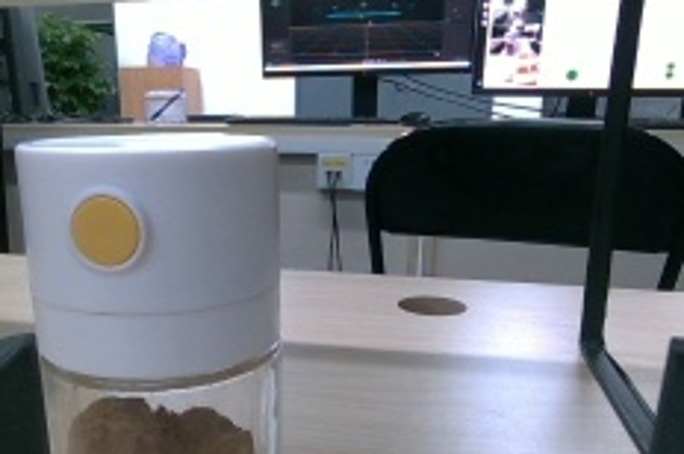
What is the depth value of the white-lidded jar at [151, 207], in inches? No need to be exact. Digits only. 5
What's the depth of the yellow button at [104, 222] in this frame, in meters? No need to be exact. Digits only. 0.13
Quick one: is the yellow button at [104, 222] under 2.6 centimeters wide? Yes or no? yes
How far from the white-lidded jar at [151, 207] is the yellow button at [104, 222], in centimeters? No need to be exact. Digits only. 1
